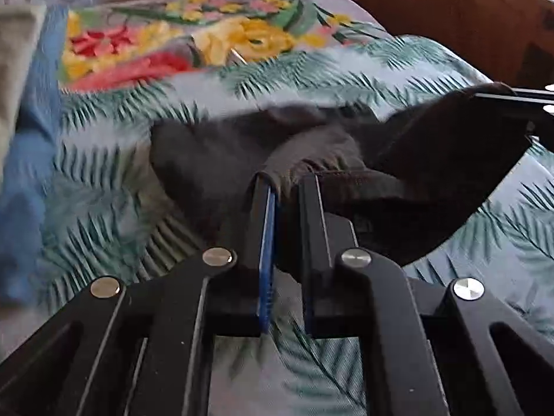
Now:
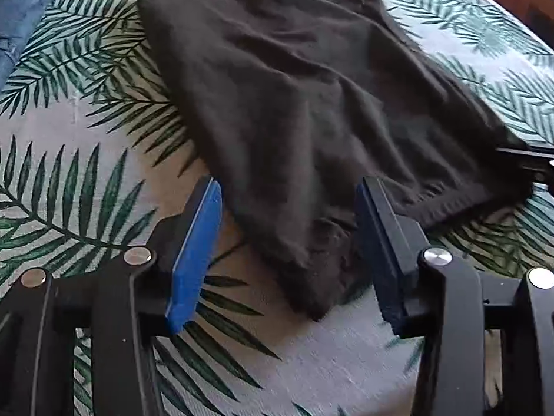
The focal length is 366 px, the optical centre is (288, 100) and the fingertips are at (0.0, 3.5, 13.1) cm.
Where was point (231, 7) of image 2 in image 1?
[239, 148]
